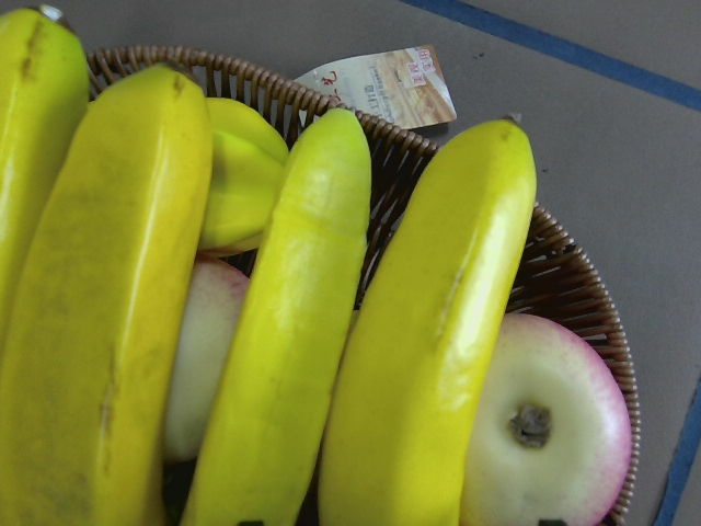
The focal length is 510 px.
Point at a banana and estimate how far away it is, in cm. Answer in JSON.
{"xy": [417, 353], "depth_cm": 13.6}
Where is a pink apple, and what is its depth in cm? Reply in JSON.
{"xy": [217, 285], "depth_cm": 16.4}
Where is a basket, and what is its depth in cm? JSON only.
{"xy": [559, 285], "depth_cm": 20.8}
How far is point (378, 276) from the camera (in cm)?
15.8
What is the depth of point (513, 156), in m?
0.16
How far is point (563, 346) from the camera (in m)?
0.17
